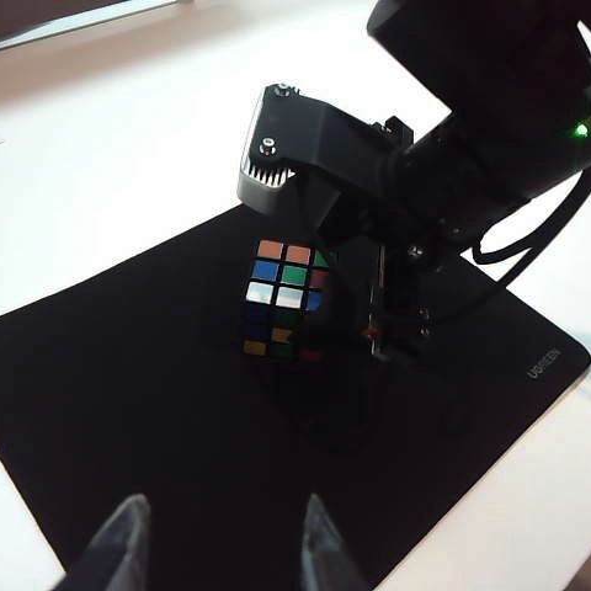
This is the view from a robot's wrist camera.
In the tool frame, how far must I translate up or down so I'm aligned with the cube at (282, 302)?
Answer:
94 millimetres down.
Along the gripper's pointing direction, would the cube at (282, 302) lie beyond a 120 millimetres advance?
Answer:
Yes.
